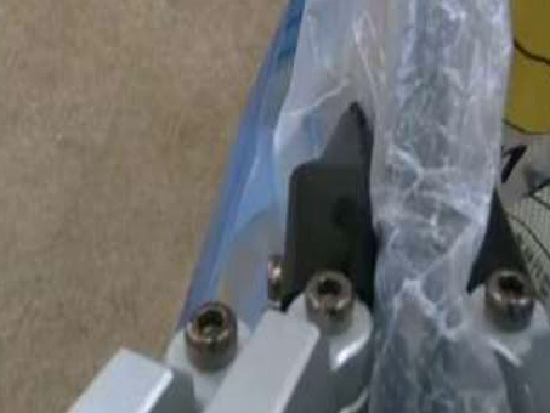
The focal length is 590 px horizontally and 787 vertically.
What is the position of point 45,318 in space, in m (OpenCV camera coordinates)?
(-0.172, 0.063, 0.473)

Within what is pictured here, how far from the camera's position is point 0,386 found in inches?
17.71

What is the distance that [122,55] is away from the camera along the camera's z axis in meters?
0.58

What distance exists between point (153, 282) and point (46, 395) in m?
0.10

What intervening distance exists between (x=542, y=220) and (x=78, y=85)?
0.44 meters

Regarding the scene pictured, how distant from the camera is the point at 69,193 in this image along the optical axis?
0.52 m

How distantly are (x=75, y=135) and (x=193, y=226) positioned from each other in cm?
12.6

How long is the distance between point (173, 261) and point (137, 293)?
0.109 feet

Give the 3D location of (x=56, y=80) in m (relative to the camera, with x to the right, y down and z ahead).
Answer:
(-0.199, -0.088, 0.563)

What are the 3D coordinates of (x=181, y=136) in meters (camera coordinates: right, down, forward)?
(-0.082, -0.048, 0.549)

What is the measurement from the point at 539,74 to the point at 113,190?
15.50 inches

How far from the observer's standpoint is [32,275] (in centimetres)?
48.6

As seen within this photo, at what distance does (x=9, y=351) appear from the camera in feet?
1.51

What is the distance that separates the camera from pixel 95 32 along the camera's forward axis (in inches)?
23.28

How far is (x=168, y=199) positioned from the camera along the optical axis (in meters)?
0.52

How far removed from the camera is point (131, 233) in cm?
50.6

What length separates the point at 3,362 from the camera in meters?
0.46
